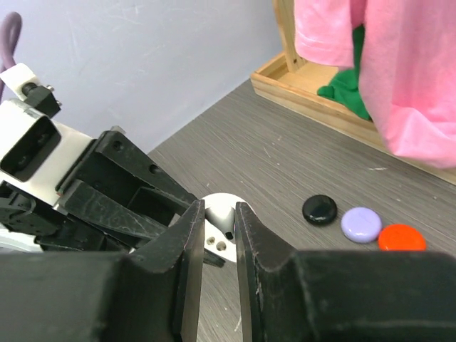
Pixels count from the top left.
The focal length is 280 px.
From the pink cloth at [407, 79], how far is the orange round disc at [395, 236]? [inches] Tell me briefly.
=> About 7.4 inches, straight-line.
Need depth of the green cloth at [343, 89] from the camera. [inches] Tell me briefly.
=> 21.2 inches.
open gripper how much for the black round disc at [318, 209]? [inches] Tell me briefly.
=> Just about 1.8 inches.
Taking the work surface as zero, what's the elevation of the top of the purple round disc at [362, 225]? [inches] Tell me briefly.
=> It reaches 0.8 inches.
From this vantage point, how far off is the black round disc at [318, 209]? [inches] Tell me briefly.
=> Looks like 15.5 inches.
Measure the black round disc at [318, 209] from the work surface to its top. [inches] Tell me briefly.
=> Its top is 0.8 inches up.
